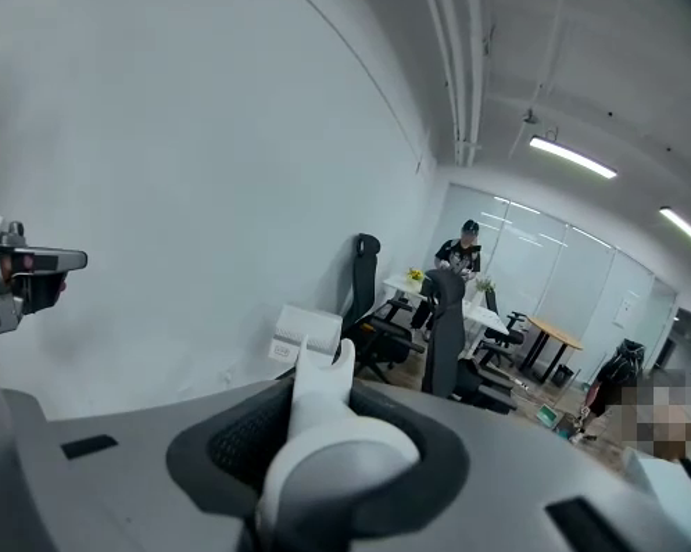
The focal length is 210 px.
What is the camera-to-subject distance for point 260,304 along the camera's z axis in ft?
3.200

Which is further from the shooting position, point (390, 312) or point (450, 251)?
point (450, 251)

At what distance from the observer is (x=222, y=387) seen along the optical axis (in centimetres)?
91.1

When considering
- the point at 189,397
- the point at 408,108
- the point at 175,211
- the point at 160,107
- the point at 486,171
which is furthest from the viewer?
the point at 486,171

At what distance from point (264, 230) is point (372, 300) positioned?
47.16 inches

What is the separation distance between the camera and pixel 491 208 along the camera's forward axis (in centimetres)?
305.3

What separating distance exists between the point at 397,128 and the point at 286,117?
1.256 m

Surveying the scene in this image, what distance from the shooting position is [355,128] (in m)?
1.102

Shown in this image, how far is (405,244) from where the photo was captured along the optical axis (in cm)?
310.0

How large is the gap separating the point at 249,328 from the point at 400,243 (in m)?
2.300

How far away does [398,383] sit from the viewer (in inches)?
70.45

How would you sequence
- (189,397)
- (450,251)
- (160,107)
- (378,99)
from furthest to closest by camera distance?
(450,251)
(378,99)
(189,397)
(160,107)

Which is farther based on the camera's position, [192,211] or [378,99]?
[378,99]

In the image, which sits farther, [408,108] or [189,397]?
[408,108]

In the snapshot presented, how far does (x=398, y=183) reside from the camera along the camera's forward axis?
6.570 ft

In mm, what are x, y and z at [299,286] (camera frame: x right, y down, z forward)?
(-271, 61, 1206)

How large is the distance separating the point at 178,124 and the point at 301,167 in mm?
549

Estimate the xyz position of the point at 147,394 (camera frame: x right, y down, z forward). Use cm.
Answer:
(-75.8, 47.1, 54.6)

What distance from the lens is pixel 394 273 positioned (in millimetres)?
3092

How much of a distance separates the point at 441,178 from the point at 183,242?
150.84 inches

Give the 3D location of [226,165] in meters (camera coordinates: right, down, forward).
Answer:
(-0.388, -0.373, 0.590)

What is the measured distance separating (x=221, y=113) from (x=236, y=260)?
0.533 meters

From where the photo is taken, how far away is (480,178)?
3.019 m
